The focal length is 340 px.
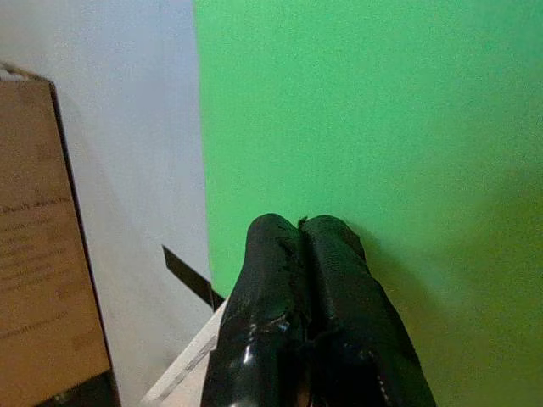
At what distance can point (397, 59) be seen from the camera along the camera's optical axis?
0.274 ft

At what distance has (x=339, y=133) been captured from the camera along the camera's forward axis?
0.101m

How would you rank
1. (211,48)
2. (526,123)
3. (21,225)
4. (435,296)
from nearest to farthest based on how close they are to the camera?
1. (526,123)
2. (435,296)
3. (211,48)
4. (21,225)

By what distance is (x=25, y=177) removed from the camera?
409mm

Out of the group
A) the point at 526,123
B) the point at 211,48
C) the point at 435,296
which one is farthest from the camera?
the point at 211,48

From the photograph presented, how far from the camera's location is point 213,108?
0.158 metres

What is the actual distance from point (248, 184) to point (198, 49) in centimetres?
6.9

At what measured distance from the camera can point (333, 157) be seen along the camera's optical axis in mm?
105

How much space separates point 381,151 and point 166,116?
0.494 feet

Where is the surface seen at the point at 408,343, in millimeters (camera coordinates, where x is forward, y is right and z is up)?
(63, 26, -27)

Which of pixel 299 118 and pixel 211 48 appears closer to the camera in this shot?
pixel 299 118

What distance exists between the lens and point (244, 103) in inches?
5.37

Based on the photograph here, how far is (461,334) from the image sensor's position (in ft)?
0.281

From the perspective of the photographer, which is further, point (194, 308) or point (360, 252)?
point (194, 308)

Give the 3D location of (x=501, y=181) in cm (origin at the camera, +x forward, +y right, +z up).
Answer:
(7.2, 4.9, 0.4)

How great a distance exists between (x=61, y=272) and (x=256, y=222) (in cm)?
45.8

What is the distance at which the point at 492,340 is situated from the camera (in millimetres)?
80

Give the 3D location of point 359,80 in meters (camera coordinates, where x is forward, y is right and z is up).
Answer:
(0.093, 0.024, 0.032)

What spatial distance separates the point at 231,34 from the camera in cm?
13.5

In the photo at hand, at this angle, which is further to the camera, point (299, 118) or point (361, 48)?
point (299, 118)

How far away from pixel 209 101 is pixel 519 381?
0.148 m

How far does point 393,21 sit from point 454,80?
0.071ft

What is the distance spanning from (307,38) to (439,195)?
61 mm
